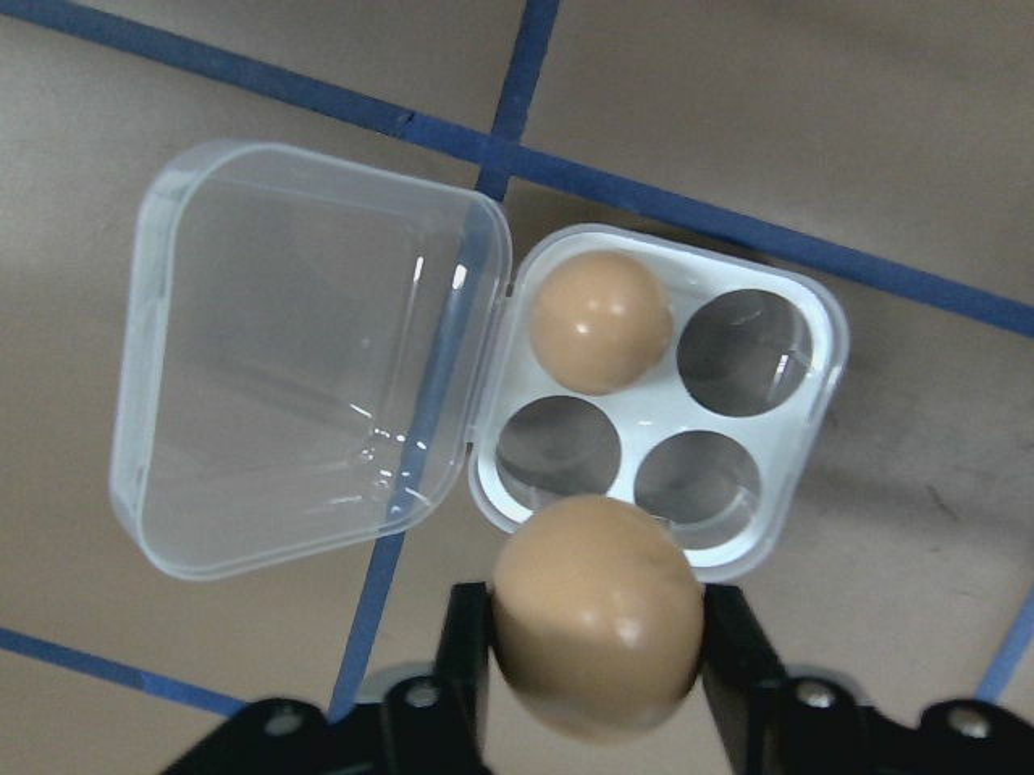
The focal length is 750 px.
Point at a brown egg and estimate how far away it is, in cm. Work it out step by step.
Pixel: (600, 617)
Edges: (597, 496), (597, 743)
Apparent span = 743 - 496 = 247 px
Real span ~ 4.7 cm
Distance = focal length * real span / apparent span = 750 * 4.7 / 247 = 14.3 cm
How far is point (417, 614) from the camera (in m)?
0.293
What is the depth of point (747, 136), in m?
0.244
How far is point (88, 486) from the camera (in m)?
0.284
